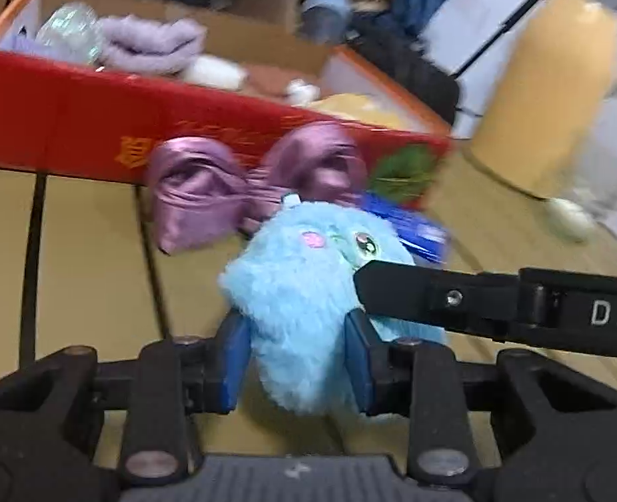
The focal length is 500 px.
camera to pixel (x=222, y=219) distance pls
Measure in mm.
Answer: 261
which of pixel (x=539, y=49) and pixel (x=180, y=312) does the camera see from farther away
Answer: pixel (x=539, y=49)
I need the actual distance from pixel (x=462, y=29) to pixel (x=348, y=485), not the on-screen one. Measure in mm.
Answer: 1360
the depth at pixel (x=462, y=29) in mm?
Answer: 1199
